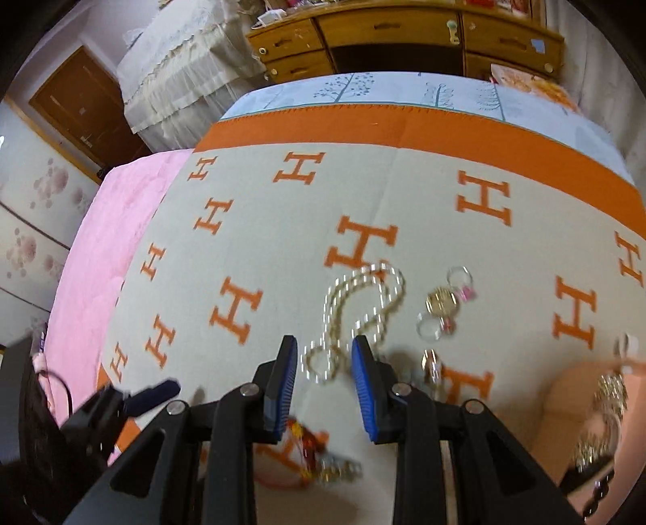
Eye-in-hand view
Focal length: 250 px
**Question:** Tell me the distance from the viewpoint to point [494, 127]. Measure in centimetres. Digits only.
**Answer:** 17.3

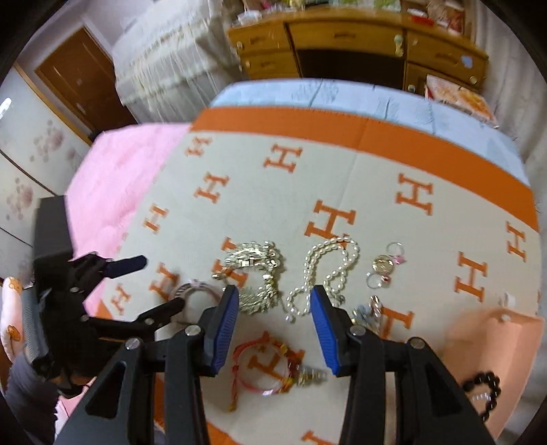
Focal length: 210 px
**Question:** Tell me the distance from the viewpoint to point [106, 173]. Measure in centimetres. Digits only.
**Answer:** 76.3

